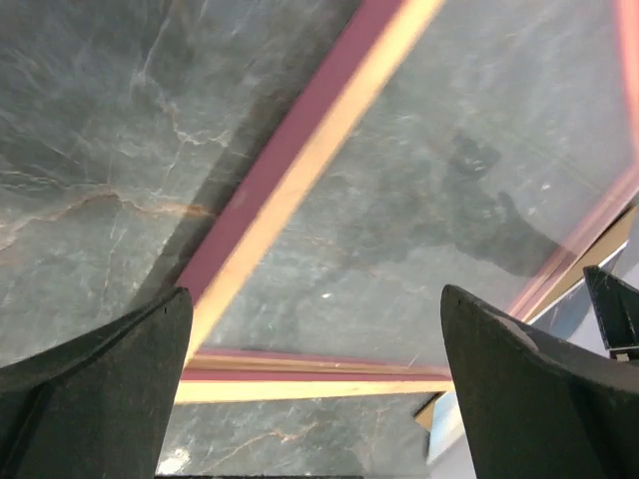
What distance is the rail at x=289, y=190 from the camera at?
About 18.6 cm.
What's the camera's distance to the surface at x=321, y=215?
About 22.3 cm.
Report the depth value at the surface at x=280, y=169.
About 17.8 cm.
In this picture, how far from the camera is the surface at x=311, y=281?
About 25.0 cm.
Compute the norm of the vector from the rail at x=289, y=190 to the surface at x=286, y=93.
About 4.0 cm.
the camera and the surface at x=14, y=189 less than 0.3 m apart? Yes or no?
Yes.
